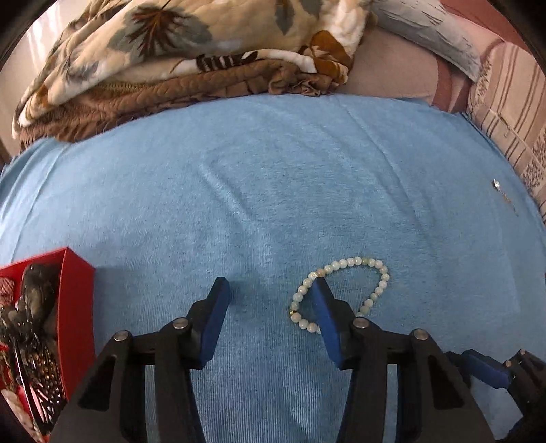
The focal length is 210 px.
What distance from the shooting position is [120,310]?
0.108 meters

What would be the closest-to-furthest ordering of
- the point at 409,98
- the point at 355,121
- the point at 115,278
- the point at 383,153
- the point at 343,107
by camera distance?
the point at 115,278, the point at 383,153, the point at 355,121, the point at 343,107, the point at 409,98

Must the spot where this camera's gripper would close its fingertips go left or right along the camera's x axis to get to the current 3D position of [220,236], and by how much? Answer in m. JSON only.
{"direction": "left", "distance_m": 0.035}

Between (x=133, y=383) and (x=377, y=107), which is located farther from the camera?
(x=377, y=107)

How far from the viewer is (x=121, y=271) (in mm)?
123

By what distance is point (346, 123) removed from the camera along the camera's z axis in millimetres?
222

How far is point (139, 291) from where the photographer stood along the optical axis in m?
0.117

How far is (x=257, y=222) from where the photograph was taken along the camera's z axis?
0.146 m

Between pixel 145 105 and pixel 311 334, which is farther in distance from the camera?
pixel 145 105

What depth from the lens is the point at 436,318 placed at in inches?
4.19

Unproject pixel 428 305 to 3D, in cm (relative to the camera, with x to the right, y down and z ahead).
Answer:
(11.3, 5.5, 11.2)

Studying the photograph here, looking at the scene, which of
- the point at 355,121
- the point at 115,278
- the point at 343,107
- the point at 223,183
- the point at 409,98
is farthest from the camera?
the point at 409,98

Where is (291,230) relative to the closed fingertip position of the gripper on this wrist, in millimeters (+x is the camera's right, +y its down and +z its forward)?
(14, -34, 13)

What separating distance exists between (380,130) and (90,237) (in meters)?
0.338

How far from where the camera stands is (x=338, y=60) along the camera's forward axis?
24.1 centimetres

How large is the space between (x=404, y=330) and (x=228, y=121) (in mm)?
262

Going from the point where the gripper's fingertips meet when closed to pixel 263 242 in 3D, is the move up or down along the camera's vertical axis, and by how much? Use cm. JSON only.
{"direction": "up", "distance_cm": 2.6}

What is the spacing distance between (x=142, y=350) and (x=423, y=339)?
0.363ft

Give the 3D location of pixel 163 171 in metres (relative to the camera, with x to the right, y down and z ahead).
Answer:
(-0.102, -0.054, 0.174)

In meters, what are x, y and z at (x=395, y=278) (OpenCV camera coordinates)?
(0.086, 0.034, 0.124)

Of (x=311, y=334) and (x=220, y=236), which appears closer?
(x=311, y=334)

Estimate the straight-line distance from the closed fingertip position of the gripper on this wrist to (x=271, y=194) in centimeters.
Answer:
6.8

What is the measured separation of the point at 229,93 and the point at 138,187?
0.200 m

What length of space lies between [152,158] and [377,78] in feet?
1.309

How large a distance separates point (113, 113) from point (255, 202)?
301 millimetres

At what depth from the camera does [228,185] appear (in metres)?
0.164

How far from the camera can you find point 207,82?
0.235 meters
